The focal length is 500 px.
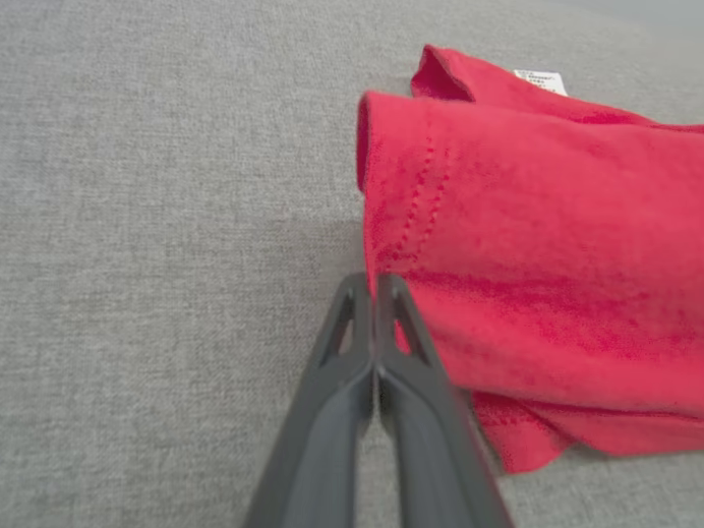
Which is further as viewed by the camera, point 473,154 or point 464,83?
point 464,83

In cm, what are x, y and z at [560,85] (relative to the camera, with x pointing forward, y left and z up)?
(25.4, -11.1, 9.5)

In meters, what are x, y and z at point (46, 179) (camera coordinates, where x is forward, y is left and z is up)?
(0.148, 0.089, 0.025)

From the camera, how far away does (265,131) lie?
0.594 ft

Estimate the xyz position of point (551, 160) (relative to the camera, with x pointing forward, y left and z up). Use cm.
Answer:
(11.4, -4.7, 2.5)

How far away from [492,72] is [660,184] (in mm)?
109

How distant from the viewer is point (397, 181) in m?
0.110

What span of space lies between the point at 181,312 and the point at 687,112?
30.3 centimetres

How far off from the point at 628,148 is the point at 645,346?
5.4 cm

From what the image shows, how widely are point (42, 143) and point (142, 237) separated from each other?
0.047 meters

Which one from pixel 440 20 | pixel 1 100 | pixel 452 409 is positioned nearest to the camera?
pixel 452 409

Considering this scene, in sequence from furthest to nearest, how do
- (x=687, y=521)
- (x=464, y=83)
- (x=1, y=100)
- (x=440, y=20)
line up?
(x=440, y=20) > (x=464, y=83) > (x=1, y=100) > (x=687, y=521)

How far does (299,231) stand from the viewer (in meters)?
0.158

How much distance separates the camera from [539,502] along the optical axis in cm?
12.9

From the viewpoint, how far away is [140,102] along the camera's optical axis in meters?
0.175

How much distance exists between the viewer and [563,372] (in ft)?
0.406

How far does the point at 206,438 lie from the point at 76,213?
7.5 cm

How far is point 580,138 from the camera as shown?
0.120m

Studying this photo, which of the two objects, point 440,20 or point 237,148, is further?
point 440,20

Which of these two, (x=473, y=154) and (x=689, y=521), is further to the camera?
(x=689, y=521)

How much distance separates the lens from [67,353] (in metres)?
0.122

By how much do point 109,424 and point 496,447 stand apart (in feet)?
0.317

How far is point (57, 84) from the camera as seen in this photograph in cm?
17.1
